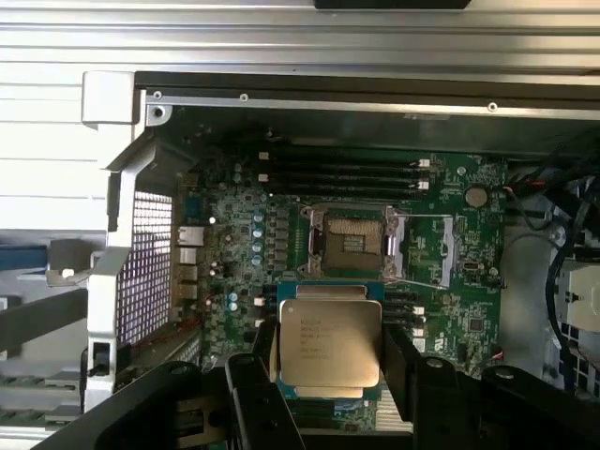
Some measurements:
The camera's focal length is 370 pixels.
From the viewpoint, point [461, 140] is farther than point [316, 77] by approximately nine centimetres.
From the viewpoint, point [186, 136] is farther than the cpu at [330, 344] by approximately fourteen centimetres.
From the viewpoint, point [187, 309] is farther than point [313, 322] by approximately twenty-two centimetres.
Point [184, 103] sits twenty-one centimetres from the camera.
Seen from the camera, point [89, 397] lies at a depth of twenty-one centimetres.
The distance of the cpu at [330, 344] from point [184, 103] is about sixteen centimetres.
